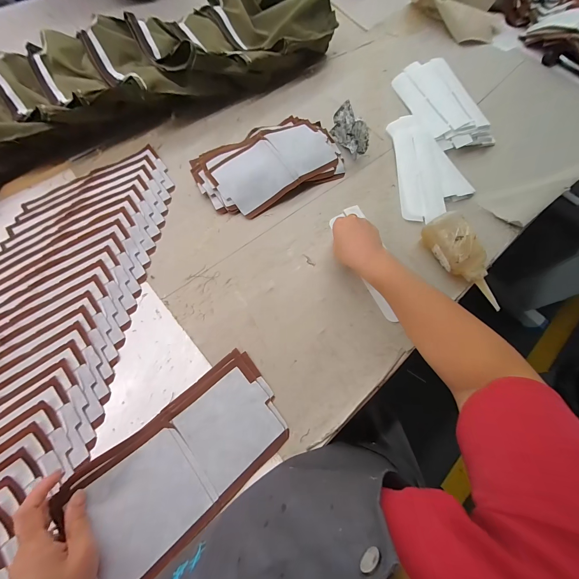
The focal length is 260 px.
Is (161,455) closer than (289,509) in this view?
No

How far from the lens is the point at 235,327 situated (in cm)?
39.5

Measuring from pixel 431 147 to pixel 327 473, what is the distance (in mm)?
614

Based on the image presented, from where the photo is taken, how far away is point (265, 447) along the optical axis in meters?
0.329

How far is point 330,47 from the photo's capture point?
677mm

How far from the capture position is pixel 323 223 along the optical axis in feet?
1.562

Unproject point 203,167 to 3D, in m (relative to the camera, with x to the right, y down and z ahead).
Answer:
(-0.165, -0.233, 0.498)

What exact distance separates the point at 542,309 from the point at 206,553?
1.585 metres

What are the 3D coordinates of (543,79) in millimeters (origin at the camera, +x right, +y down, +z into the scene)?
(648, -535, 664)

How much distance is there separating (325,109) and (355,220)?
0.375 meters

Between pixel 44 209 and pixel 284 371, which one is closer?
pixel 284 371

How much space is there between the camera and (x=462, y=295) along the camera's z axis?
42.5 centimetres

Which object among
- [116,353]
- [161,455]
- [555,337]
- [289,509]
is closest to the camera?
[289,509]

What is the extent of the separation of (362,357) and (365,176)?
36.1cm

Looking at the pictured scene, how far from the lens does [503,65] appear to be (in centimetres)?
67.8

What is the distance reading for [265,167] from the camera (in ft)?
1.588

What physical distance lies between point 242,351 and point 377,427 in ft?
1.002

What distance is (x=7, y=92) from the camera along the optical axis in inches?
20.18

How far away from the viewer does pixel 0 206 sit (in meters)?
0.466

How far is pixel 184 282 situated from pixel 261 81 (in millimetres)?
499

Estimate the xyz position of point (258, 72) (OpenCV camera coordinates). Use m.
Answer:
(-0.067, -0.475, 0.570)

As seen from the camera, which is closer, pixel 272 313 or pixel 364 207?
pixel 272 313

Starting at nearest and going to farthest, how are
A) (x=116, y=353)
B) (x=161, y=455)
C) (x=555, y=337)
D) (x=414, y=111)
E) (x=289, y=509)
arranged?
(x=289, y=509) → (x=161, y=455) → (x=116, y=353) → (x=414, y=111) → (x=555, y=337)
